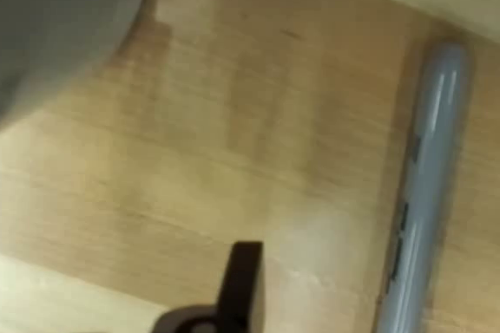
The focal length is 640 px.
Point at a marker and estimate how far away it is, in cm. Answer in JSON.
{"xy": [446, 72], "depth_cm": 15.9}
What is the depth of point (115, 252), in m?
0.183
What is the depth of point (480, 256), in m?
0.185
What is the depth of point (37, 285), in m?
0.186
